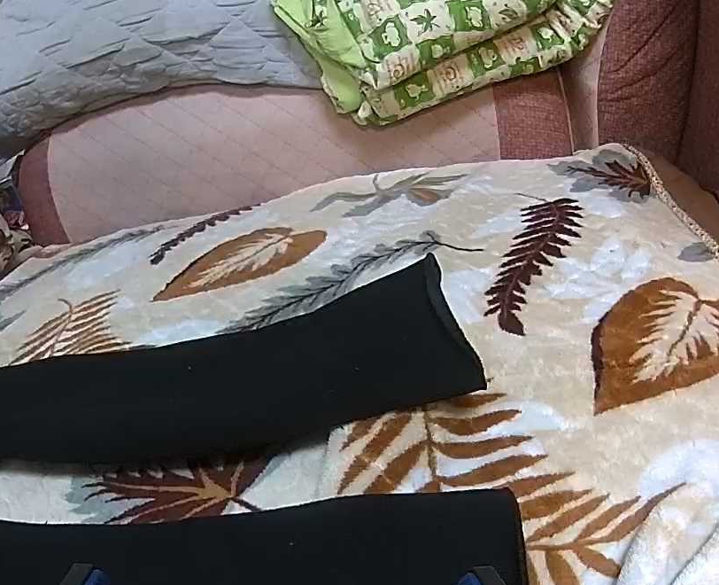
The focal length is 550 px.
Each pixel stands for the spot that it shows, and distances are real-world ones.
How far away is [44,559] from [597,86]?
74.3 centimetres

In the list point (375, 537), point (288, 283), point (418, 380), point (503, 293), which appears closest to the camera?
point (375, 537)

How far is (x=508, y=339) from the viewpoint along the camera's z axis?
33.7 cm

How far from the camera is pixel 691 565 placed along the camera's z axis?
171 millimetres

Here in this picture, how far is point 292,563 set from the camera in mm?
190

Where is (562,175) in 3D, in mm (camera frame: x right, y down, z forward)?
(227, -139, 577)

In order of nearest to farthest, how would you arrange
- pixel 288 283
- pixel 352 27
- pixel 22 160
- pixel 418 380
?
pixel 418 380
pixel 288 283
pixel 352 27
pixel 22 160

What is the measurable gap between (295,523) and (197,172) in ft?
1.959

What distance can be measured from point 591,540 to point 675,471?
0.213 feet

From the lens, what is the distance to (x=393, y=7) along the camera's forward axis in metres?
0.549

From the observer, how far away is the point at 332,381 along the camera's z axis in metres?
0.277

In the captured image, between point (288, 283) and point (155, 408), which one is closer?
point (155, 408)

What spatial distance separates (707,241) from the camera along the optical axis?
426 millimetres

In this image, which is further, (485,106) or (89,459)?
(485,106)

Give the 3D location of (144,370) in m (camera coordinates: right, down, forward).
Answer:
(-0.132, 0.045, 0.317)

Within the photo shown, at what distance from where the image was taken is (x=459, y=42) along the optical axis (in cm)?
56.4

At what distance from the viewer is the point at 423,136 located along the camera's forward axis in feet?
2.189

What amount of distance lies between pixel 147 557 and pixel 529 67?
0.647 meters

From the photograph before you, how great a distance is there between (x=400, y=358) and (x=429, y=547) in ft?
0.355

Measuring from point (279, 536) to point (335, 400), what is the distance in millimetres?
81

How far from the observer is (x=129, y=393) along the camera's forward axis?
297 millimetres

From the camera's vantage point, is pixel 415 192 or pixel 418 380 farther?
pixel 415 192

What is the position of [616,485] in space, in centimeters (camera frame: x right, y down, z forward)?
(12.3, 8.1, 22.3)
